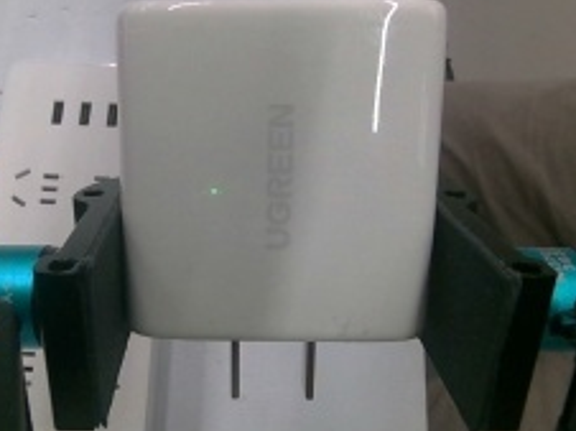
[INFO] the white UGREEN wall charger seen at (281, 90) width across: 49 millimeters
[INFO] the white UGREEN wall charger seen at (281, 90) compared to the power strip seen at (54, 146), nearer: the white UGREEN wall charger
